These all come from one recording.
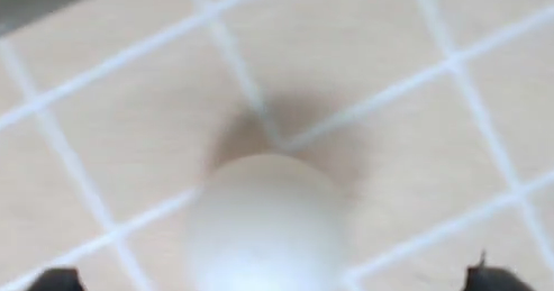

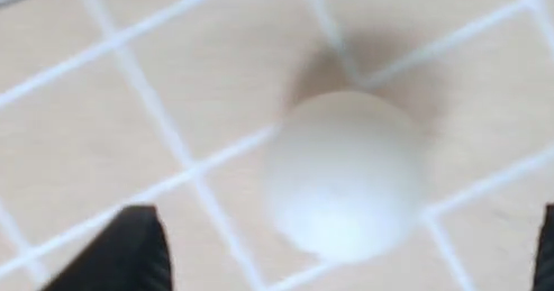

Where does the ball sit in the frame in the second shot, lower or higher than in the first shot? higher
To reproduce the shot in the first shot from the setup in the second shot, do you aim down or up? up
